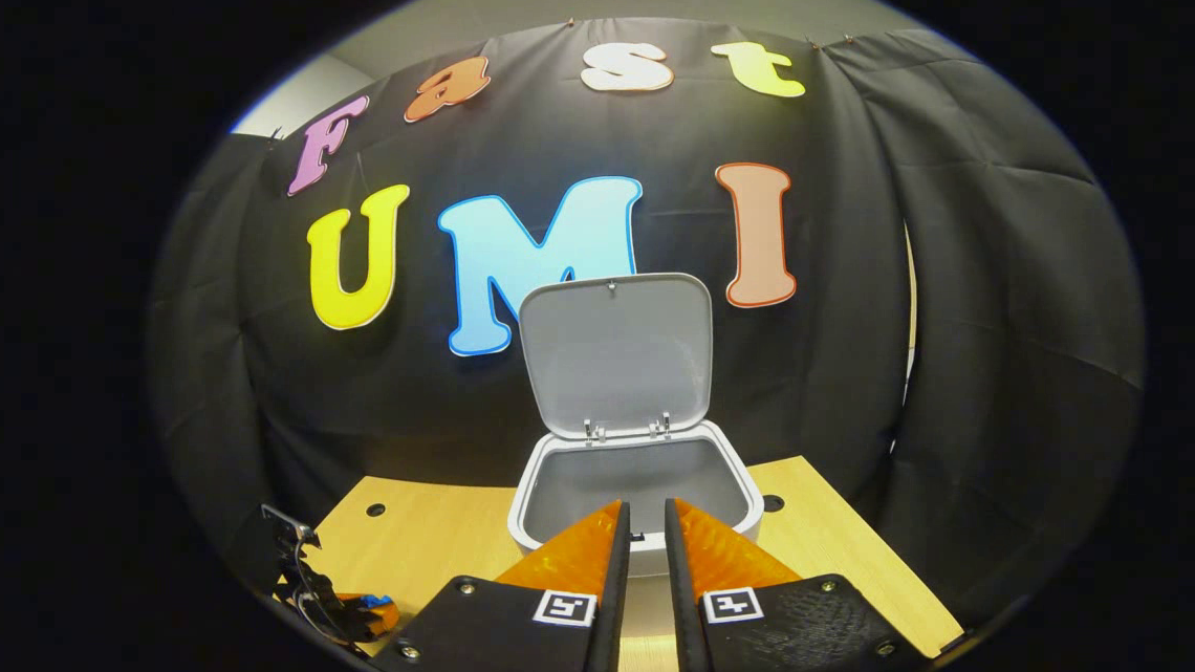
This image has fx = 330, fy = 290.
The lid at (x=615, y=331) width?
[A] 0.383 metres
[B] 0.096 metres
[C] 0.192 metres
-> [C]
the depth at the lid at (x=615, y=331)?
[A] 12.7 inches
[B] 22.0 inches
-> [A]
